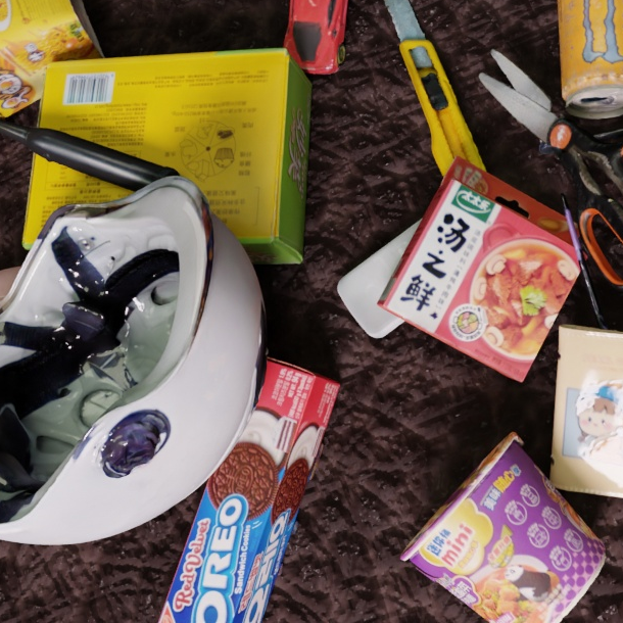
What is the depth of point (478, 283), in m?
0.644
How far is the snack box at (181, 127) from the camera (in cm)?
74.2
